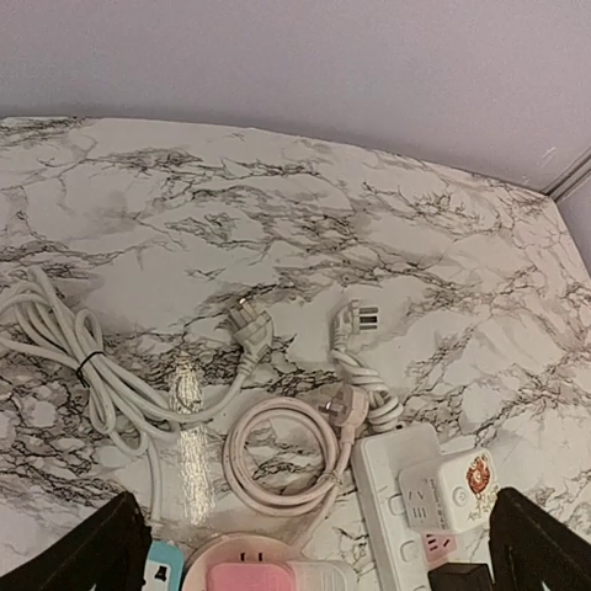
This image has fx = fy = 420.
Which side of the long white socket strip needs a block so the plug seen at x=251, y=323 can't slide sideways into it, right or left, from the camera's view? left
Scanning the photo bottom row first and moving up, which gets encountered later, the plug or the long white socket strip? the plug
If a plan requires the plug to be right of the gripper in the camera view, is that requirement met? no
When a scanner sweeps this picture from top to bottom, does it reach the long white socket strip earlier than the plug? no
